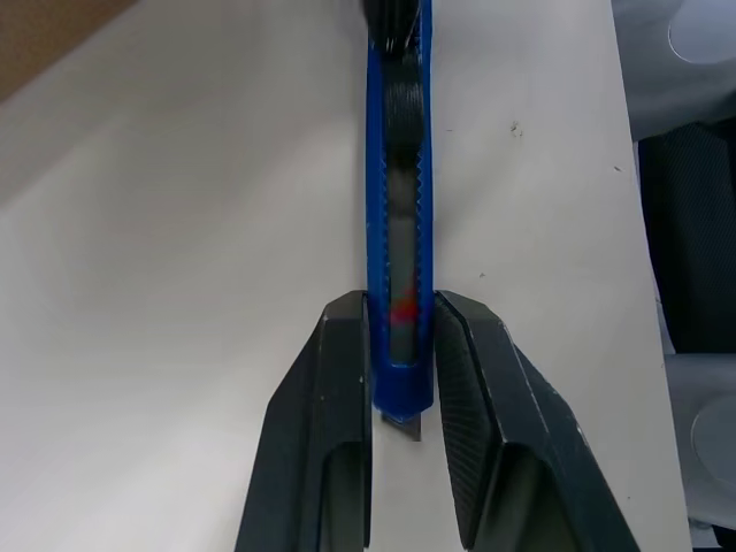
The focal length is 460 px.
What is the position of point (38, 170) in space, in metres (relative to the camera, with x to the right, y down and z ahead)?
(-0.087, -0.028, 0.119)

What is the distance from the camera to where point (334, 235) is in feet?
0.374

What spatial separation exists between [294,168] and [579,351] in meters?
0.087

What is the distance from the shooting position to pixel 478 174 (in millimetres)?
123

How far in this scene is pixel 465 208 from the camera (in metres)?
0.121

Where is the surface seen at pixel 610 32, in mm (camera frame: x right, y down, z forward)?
(72, -73, 133)

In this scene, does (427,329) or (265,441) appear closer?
(265,441)

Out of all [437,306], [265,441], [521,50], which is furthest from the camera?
[521,50]

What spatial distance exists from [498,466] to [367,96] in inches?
3.34

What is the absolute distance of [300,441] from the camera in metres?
0.061

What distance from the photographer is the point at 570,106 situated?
128 millimetres

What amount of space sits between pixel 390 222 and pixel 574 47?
0.280 feet

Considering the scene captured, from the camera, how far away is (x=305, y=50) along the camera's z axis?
0.402 ft

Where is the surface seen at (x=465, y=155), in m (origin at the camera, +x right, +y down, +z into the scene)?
(0.027, -0.033, 0.124)

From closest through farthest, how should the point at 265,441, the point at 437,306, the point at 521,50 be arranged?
the point at 265,441, the point at 437,306, the point at 521,50

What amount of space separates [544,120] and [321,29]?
0.067m

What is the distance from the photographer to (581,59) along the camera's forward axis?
0.431ft

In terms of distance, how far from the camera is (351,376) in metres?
0.068

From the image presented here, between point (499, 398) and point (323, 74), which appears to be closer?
point (499, 398)

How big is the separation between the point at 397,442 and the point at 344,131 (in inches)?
3.11

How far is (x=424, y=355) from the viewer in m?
0.096

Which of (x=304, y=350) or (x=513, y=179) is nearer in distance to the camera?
(x=304, y=350)
